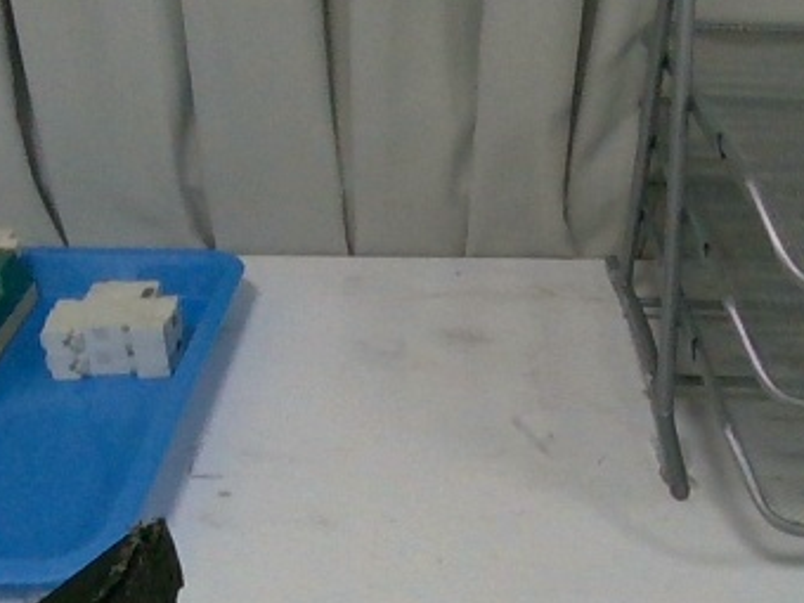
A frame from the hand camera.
Give the along-axis distance from the fingertip plane to the rack located at (670, 230).
A. 0.193 meters
B. 0.394 meters
B
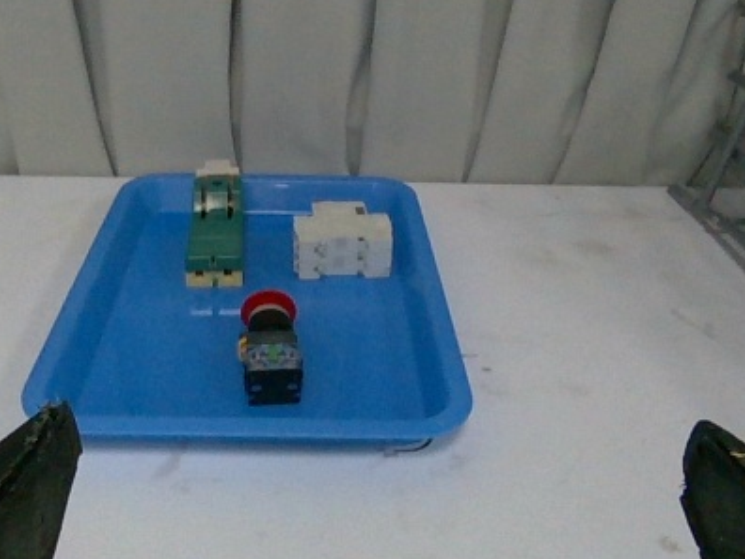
Give the along-axis distance from the fingertip plane to the button.
A. 0.307 meters
B. 0.078 meters
C. 0.154 meters
D. 0.611 meters
A
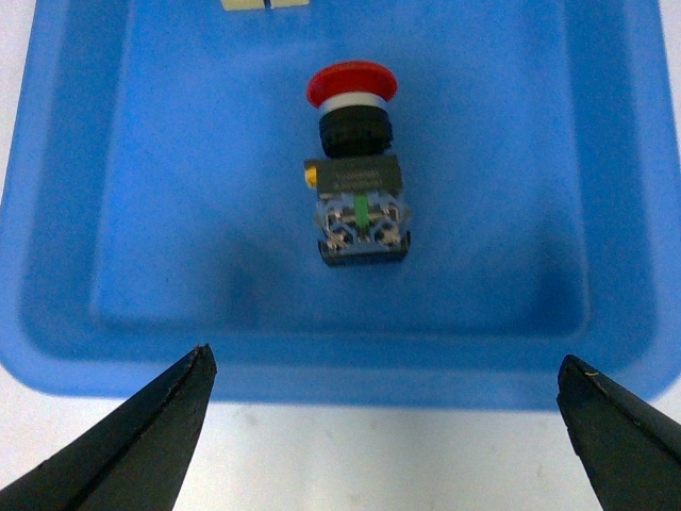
Give the along-axis distance from the fingertip plane to the flat blue tray located at (160, 214).
A. 0.262 meters
B. 0.172 meters
C. 0.400 meters
D. 0.113 meters
D
